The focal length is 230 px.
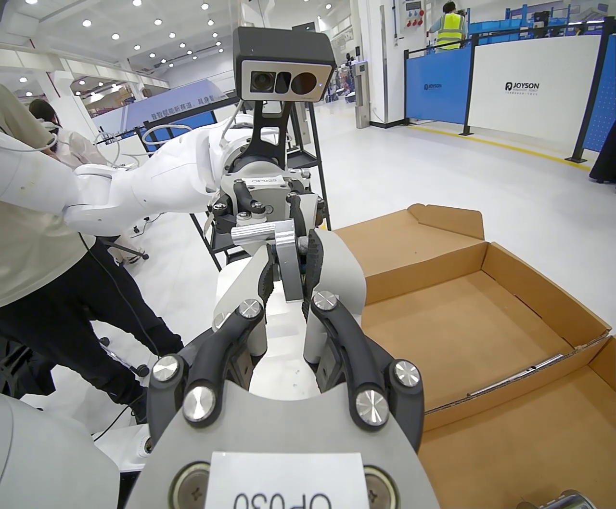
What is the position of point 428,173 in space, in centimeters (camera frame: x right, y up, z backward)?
(143.2, 86.4, -243.4)

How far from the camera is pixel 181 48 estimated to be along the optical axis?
14.880 feet

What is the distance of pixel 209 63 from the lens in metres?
4.601

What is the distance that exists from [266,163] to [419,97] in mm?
4723

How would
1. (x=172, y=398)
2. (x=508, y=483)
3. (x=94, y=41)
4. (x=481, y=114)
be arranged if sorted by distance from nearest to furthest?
1. (x=172, y=398)
2. (x=508, y=483)
3. (x=481, y=114)
4. (x=94, y=41)

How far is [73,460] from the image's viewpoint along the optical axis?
0.254 meters

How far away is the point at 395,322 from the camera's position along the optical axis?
40.5 centimetres

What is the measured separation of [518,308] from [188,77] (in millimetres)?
6397

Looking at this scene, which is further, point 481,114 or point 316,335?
point 481,114

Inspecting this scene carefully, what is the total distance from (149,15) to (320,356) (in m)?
6.517

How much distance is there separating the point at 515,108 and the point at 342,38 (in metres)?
3.537

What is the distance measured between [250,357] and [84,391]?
5.887ft

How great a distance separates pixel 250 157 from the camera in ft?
0.757

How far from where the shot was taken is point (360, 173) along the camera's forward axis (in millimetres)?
2845

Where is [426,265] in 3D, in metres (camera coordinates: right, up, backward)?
(0.241, -0.023, -0.421)

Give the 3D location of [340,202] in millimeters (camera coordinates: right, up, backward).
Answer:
(448, 519, -2385)

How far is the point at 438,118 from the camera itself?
3.561 meters

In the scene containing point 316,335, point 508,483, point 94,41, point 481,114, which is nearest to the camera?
point 316,335

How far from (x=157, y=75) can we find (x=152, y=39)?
25.54 inches

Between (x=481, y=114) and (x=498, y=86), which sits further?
(x=481, y=114)

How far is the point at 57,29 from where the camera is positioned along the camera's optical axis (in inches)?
127.92

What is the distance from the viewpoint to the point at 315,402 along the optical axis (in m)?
0.062

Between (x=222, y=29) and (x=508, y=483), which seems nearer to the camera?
(x=508, y=483)
